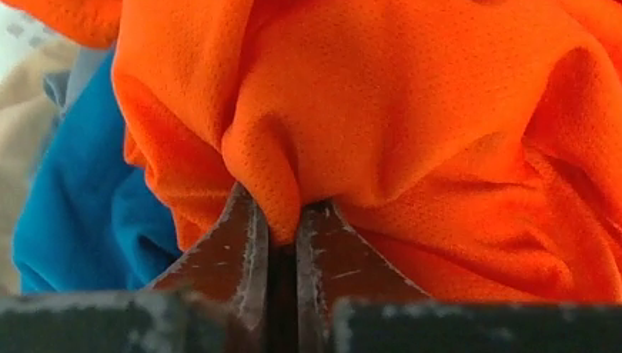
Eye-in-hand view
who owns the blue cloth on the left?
can't tell from the photo
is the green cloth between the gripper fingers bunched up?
the cloth there is orange, not green
Give me the depth of the spot at pixel <335, 289>. (in millimetres)
82 millimeters.
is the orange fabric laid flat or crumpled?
crumpled
between the orange t-shirt at <421, 27> and the point at <83, 220> which is further from camera
The point at <83, 220>.
Give me the range from the camera to the beige shirt at <3, 163>. (in millimetres)
272 millimeters.
